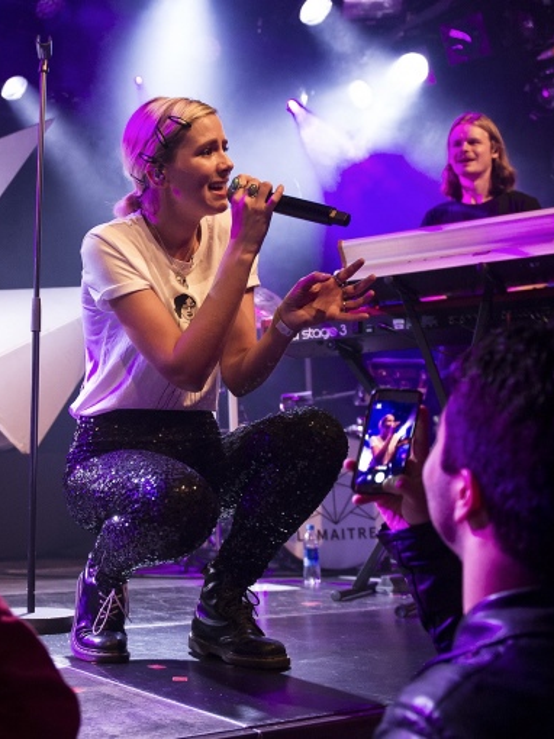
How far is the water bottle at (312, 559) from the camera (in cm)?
474.6
